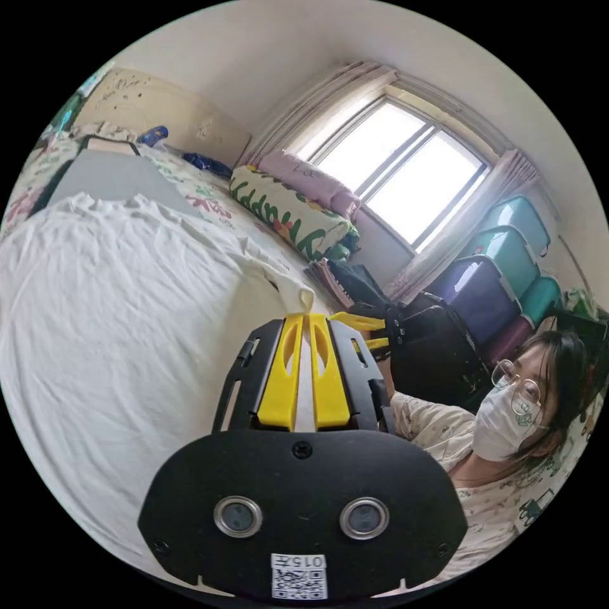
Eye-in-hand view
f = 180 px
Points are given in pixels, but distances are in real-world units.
The point at 418,243 and the point at 202,304: distance? about 225.9 cm
what depth is the point at 202,304 at about 30.0 cm
Which object, the point at 387,275 or the point at 271,236, has more distance to the camera? the point at 387,275
Find the distance between the point at 235,181 and the camera. about 131.1 cm
Checking: how far is the point at 228,299 from my camera right now? about 36.5 cm
